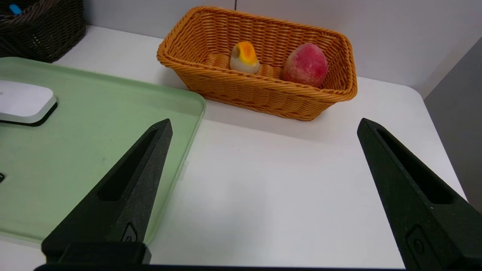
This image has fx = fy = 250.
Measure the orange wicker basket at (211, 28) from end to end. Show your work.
Actual size ~ 29.2 cm
Edges: (161, 44), (356, 83)
Size in the image = sqrt((356 - 161)**2 + (83 - 44)**2) = 199 px
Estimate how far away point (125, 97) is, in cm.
40.3
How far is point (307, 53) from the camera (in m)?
0.395
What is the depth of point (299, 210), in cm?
31.0
